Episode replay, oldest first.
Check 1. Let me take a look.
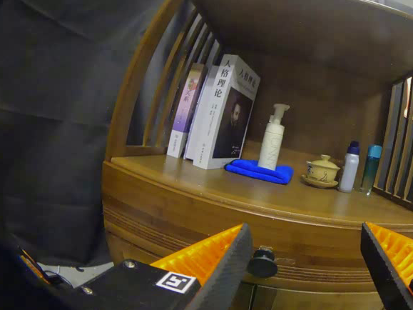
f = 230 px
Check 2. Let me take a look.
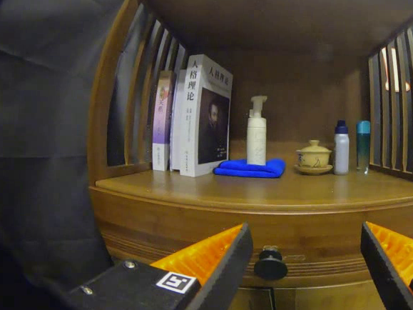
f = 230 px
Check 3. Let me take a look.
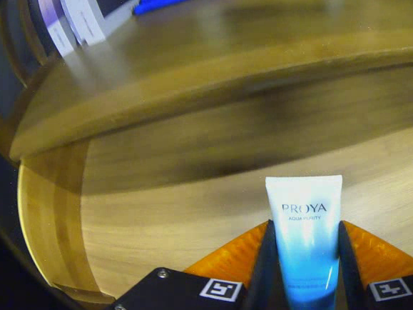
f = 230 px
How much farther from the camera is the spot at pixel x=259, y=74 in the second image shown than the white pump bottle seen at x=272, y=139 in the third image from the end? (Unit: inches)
3.1 in

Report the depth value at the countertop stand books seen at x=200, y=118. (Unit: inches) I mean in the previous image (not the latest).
18.0 in

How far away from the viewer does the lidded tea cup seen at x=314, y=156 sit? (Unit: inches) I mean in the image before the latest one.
17.8 in

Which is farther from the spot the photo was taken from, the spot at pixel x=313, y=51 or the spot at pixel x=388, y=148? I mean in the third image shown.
the spot at pixel x=388, y=148

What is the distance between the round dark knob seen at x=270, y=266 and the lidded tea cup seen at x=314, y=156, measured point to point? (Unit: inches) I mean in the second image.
12.7 in

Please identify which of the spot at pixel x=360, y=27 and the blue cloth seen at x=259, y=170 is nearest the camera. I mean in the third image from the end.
the spot at pixel x=360, y=27

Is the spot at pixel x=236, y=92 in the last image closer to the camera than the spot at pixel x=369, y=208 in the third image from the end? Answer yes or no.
yes

